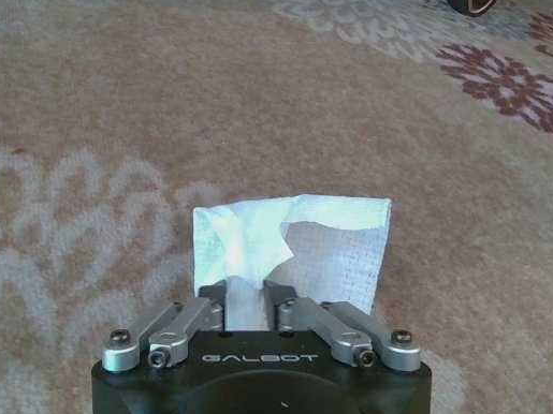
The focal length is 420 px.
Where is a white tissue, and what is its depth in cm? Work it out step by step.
Location: (333, 259)
Edges: (194, 265), (381, 258)
Apparent span = sqrt((381 - 194)**2 + (265 - 258)**2) = 187 px
Physical span ~ 10.6 cm
Distance from the camera = focal length * physical span / apparent span = 420 * 10.6 / 187 = 23.8 cm
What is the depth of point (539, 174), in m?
0.423
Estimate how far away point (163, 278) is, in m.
0.246
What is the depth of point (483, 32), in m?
0.695
